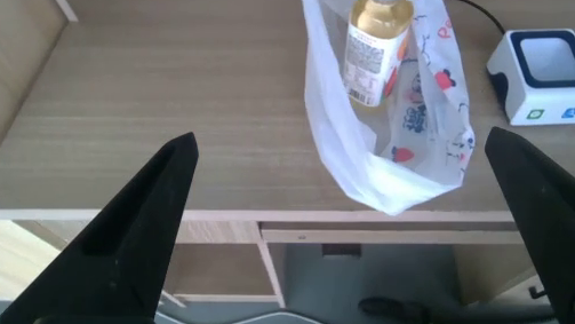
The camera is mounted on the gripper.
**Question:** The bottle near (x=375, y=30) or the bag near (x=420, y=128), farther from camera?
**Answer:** Probably the bag.

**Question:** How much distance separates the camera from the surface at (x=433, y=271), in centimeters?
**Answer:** About 107.2 cm.

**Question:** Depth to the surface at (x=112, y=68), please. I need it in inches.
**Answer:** Roughly 21.8 in from the viewpoint.

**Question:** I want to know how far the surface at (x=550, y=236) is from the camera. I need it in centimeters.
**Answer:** It's 9.4 cm away.

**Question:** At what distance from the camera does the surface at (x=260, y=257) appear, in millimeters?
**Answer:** 1006 mm or so.

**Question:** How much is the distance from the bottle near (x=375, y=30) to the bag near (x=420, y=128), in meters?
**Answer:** It's about 0.146 m.

